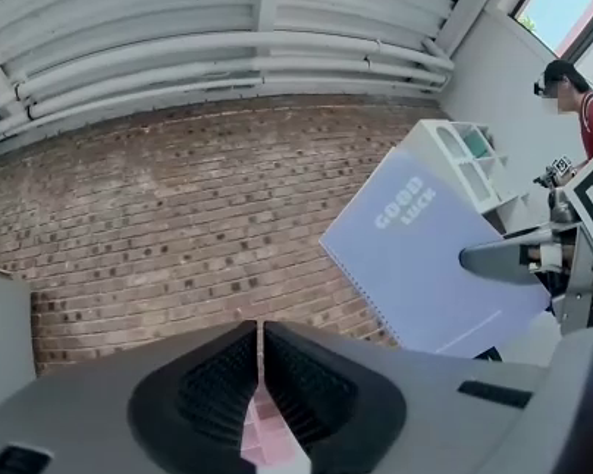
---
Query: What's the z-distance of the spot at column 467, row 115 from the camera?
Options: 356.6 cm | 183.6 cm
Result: 183.6 cm
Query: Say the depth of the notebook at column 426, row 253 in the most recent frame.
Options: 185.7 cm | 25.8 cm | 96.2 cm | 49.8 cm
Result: 25.8 cm
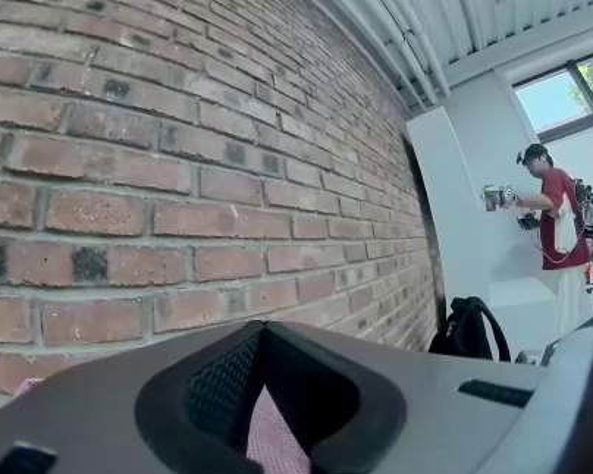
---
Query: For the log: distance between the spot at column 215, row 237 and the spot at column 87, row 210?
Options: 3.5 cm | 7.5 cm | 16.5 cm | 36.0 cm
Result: 16.5 cm
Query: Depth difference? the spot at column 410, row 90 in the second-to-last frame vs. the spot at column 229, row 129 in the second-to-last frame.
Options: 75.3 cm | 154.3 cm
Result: 75.3 cm
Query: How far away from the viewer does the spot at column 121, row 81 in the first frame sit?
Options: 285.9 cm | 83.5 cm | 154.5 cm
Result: 83.5 cm
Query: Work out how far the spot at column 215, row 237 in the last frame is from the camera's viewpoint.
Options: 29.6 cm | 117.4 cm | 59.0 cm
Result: 29.6 cm
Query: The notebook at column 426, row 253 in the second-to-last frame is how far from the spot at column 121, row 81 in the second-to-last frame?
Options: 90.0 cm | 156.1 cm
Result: 156.1 cm
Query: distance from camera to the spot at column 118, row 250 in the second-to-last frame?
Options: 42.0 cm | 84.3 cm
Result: 84.3 cm
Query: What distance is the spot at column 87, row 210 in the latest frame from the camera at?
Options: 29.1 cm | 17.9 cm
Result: 17.9 cm
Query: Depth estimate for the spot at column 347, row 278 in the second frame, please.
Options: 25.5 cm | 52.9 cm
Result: 52.9 cm
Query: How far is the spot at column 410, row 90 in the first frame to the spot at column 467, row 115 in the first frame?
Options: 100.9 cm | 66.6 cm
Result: 66.6 cm
